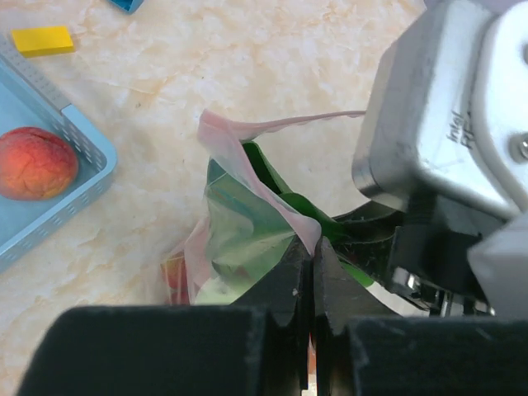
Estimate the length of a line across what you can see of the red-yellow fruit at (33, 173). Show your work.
Physical size: about 6.4 cm
Endpoints: (33, 127), (33, 200)
Apparent size = 200 - 127 = 73 px
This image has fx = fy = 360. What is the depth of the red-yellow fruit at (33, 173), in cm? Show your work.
Depth = focal length * physical size / apparent size = 360 * 6.4 / 73 = 31.6 cm
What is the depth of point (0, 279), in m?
0.32
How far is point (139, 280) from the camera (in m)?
0.37
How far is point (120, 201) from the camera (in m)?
0.38
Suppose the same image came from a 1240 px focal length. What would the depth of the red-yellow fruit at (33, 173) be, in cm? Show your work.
Depth = focal length * physical size / apparent size = 1240 * 6.4 / 73 = 108.7 cm
